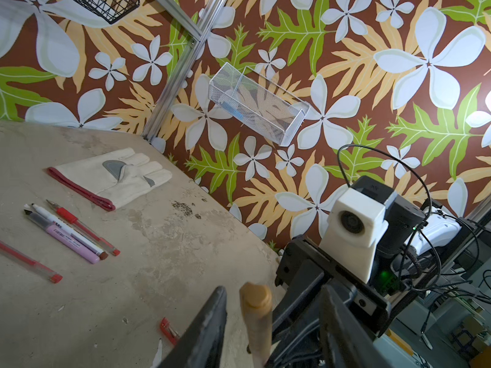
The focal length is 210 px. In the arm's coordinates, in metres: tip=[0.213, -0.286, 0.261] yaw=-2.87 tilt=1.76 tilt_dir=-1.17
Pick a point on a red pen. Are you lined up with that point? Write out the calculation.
Red pen: pixel (73, 220)
Spot straight below the gripper: (253, 324)
Offset right in the image ≈ -0.223 m
Offset up in the image ≈ 0.230 m
Image right, in the arm's axes = (cos(yaw), sin(yaw)) = (cos(-2.87), sin(-2.87)) = (-0.963, -0.268)
Image up, in the arm's axes = (-sin(yaw), cos(yaw)) = (0.268, -0.963)
Move = offset right × image right + offset up × image up = -0.223 × (-0.963, -0.268) + 0.230 × (0.268, -0.963) = (0.276, -0.162) m
New position = tip + move = (0.213, -0.286) + (0.276, -0.162) = (0.489, -0.448) m
Distance to move = √(0.276² + (-0.162)²) = 0.320 m
Lined up (within 0.02 m)? 0.320 ≥ 0.02, so no
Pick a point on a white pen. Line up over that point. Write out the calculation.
White pen: pixel (40, 210)
Spot straight below the gripper: (253, 324)
Offset right in the image ≈ -0.261 m
Offset up in the image ≈ 0.216 m
Image right, in the arm's axes = (cos(yaw), sin(yaw)) = (cos(-2.87), sin(-2.87)) = (-0.963, -0.268)
Image up, in the arm's axes = (-sin(yaw), cos(yaw)) = (0.268, -0.963)
Move = offset right × image right + offset up × image up = -0.261 × (-0.963, -0.268) + 0.216 × (0.268, -0.963) = (0.309, -0.138) m
New position = tip + move = (0.213, -0.286) + (0.309, -0.138) = (0.522, -0.424) m
Distance to move = √(0.309² + (-0.138)²) = 0.338 m
Already lined up (within 0.02 m)? 0.338 ≥ 0.02, so no
